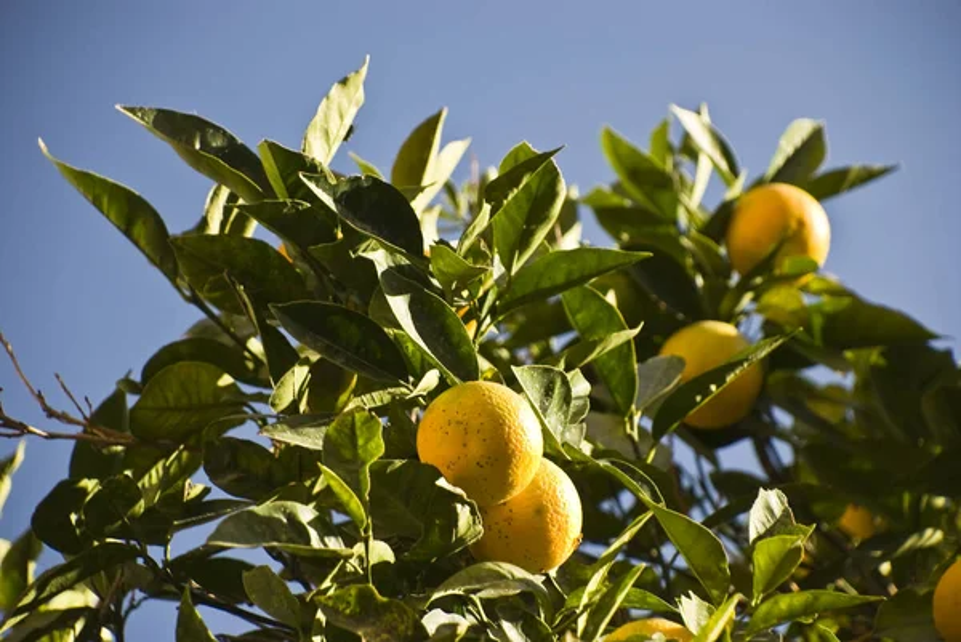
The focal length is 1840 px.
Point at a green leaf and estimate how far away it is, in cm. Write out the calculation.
Location: (562, 274)
Edge pixels: (498, 300), (646, 252)
Size in the image = sqrt((646 - 498)^2 + (300 - 252)^2) = 156 px
Actual size ≈ 8.8 cm
Depth = focal length * actual size / size in the image = 1840 * 8.8 / 156 = 103.8 cm
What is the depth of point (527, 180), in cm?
101.0
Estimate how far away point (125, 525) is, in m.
1.022
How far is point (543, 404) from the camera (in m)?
0.967
